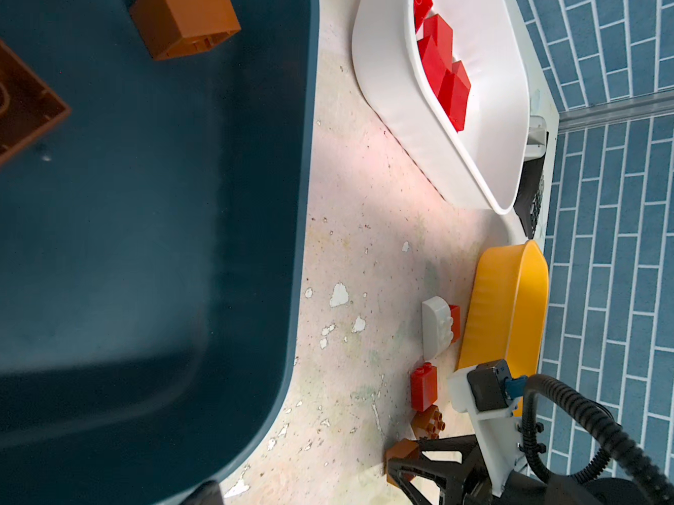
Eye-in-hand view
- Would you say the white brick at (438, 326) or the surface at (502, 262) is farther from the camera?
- The surface at (502, 262), it's more distant.
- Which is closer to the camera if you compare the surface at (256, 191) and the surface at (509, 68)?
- It looks like the surface at (256, 191) is nearer.
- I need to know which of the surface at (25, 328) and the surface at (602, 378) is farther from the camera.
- The surface at (602, 378) is the more distant one.
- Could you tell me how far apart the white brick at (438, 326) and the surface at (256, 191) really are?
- It's about 24.9 centimeters.
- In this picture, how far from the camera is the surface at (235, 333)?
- Close to 18.8 centimeters.
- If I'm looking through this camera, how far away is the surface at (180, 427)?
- 16.9 centimeters from the camera.
